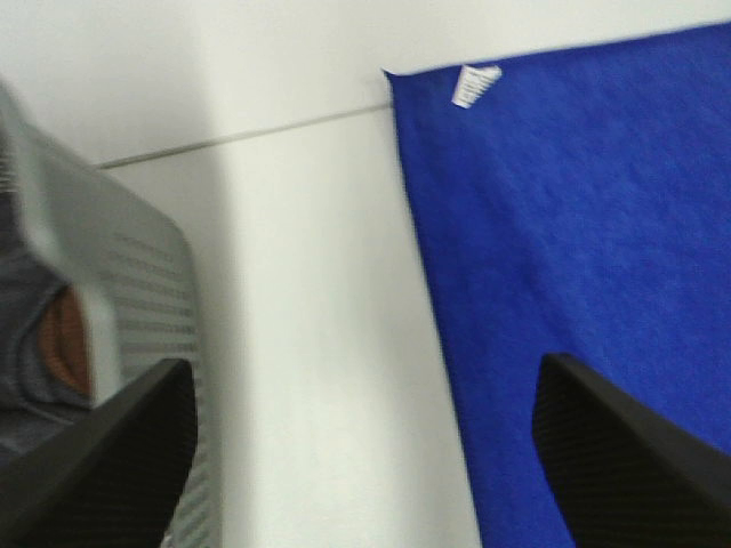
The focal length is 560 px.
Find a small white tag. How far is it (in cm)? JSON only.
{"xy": [475, 80], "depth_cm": 39.6}
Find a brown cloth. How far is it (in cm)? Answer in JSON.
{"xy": [62, 341], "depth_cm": 32.6}
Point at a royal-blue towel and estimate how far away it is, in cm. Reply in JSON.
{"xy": [569, 196], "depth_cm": 38.1}
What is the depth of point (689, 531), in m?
0.070
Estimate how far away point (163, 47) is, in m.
0.406
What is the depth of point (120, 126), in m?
0.400
